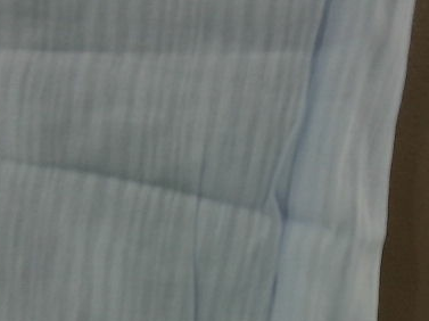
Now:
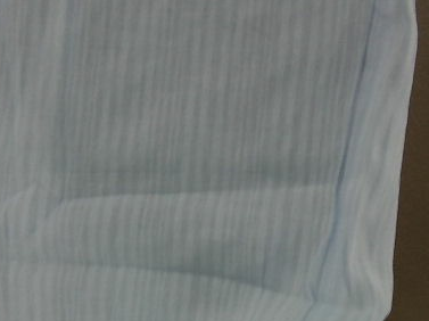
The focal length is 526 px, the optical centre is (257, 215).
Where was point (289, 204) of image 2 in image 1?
[243, 77]
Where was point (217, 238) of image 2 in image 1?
[136, 122]
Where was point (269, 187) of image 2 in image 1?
[214, 50]
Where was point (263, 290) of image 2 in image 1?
[199, 201]
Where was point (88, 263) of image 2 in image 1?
out of view
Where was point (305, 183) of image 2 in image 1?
[266, 48]
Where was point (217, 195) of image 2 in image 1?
[138, 57]
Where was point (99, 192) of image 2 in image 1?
out of view
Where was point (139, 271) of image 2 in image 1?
[18, 164]
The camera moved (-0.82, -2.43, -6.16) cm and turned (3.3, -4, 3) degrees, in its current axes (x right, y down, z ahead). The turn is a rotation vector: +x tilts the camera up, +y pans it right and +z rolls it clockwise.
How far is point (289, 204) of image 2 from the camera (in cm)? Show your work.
Match in image 1: (243, 77)
Lens distortion: small
With the camera's turn undone = (243, 77) rotated by (-3.3, 4, -3) degrees = (273, 109)
Disparity in y = 109 − 204 = -95 px
Pixels from centre = 109 − 215 = -106 px
Depth = (focal length × move down − pixels from centre × move ahead) / disparity = (526 × (-2.43) − (-106) × (-6.16)) / (-95) = (-1278.18 − 652.96) / (-95) = -1931.14 / (-95) = 20.3 cm
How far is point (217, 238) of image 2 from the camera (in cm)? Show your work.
Match in image 1: (136, 122)
Lens distortion: small
With the camera's turn undone = (136, 122) rotated by (-3.3, 4, -3) degrees = (171, 159)
Disparity in y = 159 − 238 = -79 px
Pixels from centre = 159 − 215 = -56 px
Depth = (focal length × move down − pixels from centre × move ahead) / disparity = (526 × (-2.43) − (-56) × (-6.16)) / (-79) = (-1278.18 − 344.96) / (-79) = -1623.14 / (-79) = 20.5 cm
